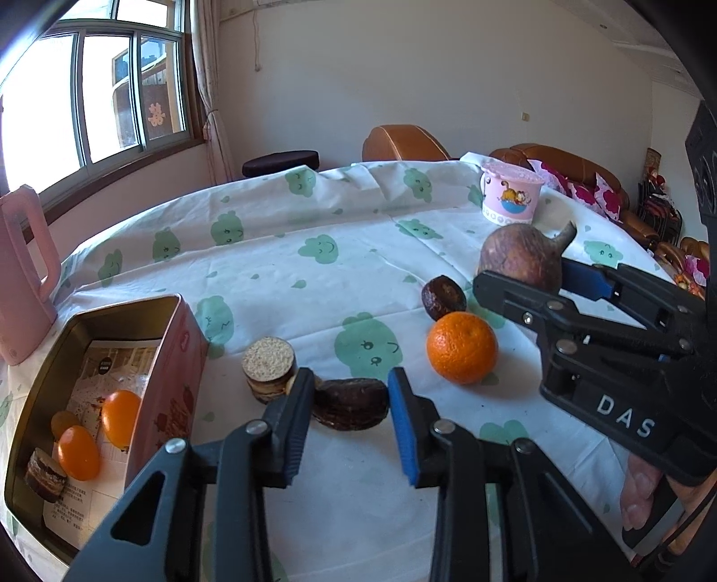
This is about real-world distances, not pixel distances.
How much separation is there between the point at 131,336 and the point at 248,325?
119mm

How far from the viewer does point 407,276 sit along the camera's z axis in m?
0.252

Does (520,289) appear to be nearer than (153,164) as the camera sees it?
Yes

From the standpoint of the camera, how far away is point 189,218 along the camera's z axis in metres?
0.312

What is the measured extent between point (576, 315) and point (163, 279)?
0.358 metres

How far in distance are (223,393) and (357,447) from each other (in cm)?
9.4

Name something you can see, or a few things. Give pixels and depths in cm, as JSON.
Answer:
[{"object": "pink tin", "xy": [170, 380], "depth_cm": 13.0}, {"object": "dark wrinkled fruit", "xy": [352, 403], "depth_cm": 11.3}]

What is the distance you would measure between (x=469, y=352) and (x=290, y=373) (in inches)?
4.05

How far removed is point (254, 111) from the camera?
6.025ft

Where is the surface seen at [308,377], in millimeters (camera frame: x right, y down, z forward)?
(-18, 30, 113)

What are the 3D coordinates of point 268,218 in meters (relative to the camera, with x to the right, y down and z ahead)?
(-0.108, -0.115, 0.334)

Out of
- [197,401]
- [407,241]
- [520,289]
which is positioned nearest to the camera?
[520,289]

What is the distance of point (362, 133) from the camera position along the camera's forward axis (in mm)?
2047

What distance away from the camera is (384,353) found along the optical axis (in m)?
0.185

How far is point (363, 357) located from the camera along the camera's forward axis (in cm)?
18.4

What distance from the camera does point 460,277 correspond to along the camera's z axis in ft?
0.804

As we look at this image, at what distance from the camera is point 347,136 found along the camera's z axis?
2066 mm

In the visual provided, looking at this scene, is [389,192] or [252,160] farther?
[252,160]
